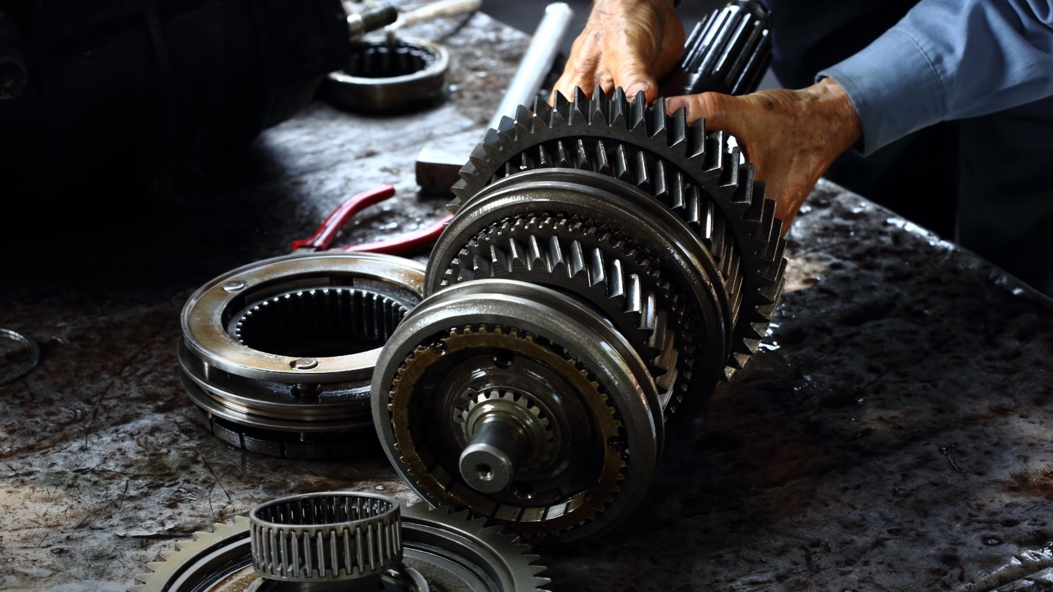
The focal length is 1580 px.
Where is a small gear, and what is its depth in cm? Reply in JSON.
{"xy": [419, 554], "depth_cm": 77.2}
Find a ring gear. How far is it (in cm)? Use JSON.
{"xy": [662, 175], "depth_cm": 80.9}
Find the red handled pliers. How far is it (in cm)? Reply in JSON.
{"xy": [368, 246], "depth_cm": 103.4}
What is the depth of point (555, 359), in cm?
74.1
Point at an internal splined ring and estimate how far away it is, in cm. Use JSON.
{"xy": [293, 348], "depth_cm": 95.9}
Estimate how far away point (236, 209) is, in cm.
111.4
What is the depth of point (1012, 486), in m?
0.841
